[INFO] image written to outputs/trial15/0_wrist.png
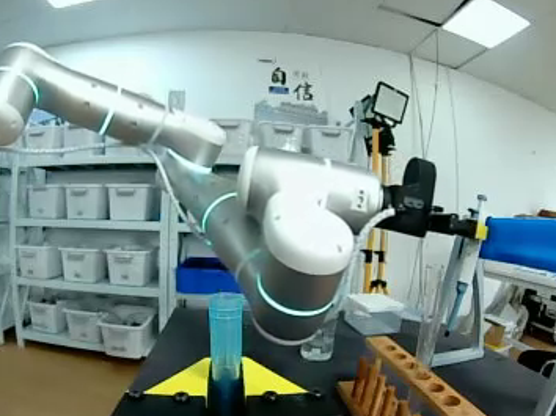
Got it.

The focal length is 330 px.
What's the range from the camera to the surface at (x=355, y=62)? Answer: 2.71 meters.
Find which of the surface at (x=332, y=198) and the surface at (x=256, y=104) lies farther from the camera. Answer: The surface at (x=256, y=104).
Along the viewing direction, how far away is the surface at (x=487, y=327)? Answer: 1.88 meters.
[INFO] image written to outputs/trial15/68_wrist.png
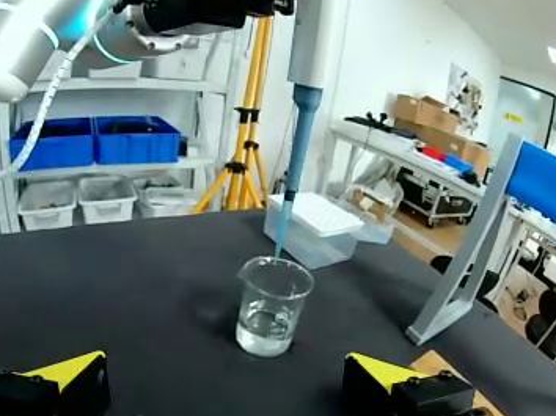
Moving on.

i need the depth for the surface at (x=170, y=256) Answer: 0.44 meters.
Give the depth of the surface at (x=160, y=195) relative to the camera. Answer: 1.81 meters.
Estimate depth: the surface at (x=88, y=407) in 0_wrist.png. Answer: 1.26 meters.
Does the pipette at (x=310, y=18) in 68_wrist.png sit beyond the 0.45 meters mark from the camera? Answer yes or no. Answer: No.
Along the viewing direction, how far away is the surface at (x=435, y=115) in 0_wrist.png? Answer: 2.81 meters.
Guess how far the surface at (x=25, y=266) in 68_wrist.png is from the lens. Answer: 0.34 meters.
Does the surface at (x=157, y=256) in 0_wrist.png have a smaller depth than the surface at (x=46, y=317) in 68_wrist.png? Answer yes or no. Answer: No.
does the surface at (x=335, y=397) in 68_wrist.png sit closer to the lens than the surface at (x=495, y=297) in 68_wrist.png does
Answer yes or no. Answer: Yes.
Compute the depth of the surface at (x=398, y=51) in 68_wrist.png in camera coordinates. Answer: 3.02 meters.
